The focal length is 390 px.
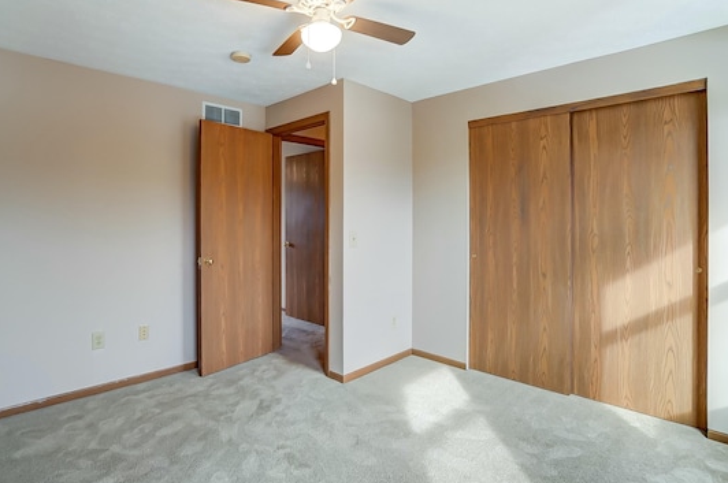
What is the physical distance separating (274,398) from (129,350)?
122 centimetres

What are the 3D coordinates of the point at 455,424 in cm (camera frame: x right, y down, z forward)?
(55, 112, 246)

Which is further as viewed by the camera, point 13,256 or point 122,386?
point 122,386

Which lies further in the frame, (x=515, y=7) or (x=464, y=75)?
(x=464, y=75)

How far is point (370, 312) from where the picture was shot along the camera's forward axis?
10.8ft

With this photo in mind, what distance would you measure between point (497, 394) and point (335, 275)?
146 cm

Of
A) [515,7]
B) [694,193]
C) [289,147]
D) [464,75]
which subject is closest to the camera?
[515,7]

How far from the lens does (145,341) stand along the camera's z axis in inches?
118

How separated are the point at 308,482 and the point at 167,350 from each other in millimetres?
1867

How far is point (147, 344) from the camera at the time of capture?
9.86ft

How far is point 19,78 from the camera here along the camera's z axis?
237 cm

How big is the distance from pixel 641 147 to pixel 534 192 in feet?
2.26

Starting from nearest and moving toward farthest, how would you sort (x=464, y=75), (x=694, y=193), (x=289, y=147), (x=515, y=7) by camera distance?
(x=515, y=7) → (x=694, y=193) → (x=464, y=75) → (x=289, y=147)

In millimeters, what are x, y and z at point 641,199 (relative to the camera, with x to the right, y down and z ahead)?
(1798, -279, 2691)

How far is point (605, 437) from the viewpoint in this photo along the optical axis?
2.38m

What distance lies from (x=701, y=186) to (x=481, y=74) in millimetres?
1562

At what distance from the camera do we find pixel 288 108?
3498mm

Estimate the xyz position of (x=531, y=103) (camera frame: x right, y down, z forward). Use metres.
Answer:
(1.25, -1.04, 3.03)

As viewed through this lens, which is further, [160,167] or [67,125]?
[160,167]

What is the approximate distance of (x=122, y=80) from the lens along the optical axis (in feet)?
9.24

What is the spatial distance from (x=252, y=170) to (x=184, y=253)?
939mm

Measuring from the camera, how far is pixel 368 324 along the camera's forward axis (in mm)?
3288

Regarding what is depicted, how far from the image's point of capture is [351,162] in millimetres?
3090
